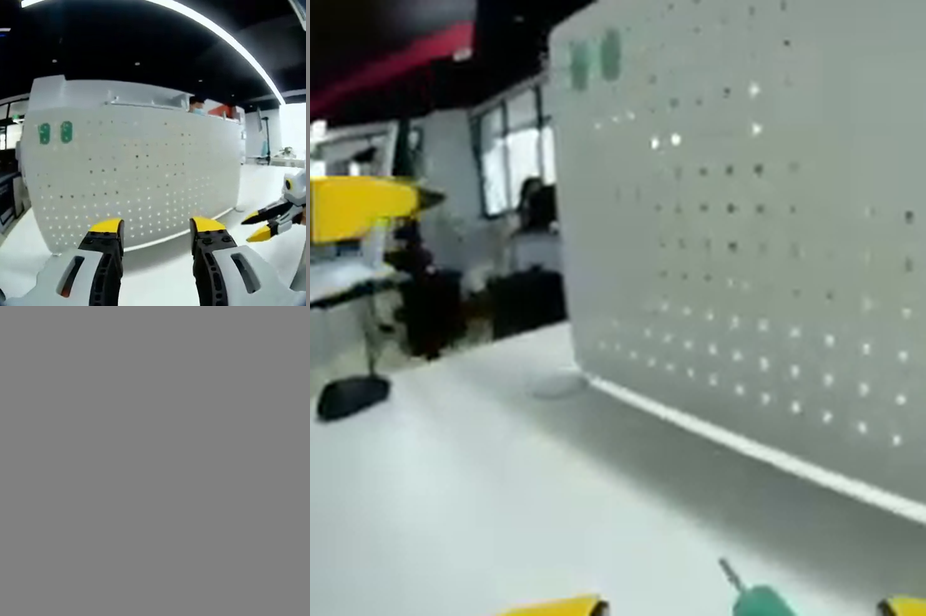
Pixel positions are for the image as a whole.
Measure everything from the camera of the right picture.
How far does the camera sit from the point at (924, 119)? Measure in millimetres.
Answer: It's roughly 218 mm from the lens.
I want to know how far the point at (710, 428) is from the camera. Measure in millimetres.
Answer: It's about 414 mm away.
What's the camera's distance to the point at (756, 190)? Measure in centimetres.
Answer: The depth is 31.9 cm.
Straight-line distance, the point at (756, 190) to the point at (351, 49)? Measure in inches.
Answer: Somewhere around 32.2 in.
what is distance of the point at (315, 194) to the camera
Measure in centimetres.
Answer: The depth is 20.0 cm.
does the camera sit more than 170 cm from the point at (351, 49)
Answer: Nope.
